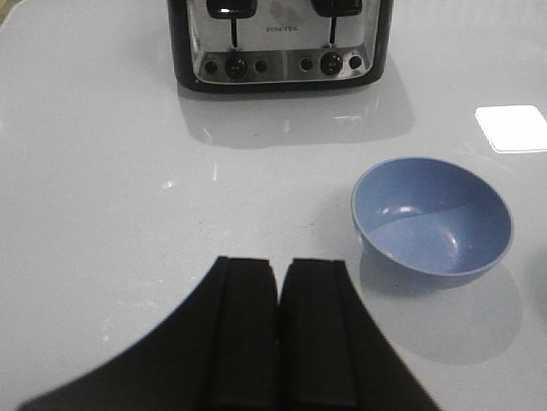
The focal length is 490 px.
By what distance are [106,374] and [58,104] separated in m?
0.614

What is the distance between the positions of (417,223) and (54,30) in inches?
23.79

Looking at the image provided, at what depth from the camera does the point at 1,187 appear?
1.702ft

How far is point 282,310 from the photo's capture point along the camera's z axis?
0.344ft

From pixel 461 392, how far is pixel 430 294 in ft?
0.276

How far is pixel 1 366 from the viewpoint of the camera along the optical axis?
39.2 centimetres

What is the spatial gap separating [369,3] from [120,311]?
1.343ft

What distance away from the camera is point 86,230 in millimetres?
481

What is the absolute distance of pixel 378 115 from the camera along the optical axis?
59.7 centimetres

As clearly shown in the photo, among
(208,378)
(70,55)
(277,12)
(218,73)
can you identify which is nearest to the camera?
(208,378)

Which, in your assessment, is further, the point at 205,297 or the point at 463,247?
the point at 463,247

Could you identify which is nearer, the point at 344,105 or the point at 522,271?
the point at 522,271

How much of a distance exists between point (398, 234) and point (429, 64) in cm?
31.5

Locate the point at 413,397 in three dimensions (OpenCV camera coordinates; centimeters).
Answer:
(2.0, 2.8, 7.3)

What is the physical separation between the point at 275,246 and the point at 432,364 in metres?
0.167

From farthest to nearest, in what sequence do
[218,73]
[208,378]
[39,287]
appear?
1. [218,73]
2. [39,287]
3. [208,378]

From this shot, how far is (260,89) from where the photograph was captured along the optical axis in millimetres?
609

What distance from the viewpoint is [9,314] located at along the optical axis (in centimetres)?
42.1

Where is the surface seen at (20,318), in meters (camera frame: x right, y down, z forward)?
(-0.209, 0.093, 0.419)

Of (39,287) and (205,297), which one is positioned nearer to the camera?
(205,297)

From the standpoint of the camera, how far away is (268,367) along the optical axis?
0.259ft

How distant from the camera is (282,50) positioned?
1.899 ft

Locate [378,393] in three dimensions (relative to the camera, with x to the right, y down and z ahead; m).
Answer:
(0.015, 0.027, 0.073)
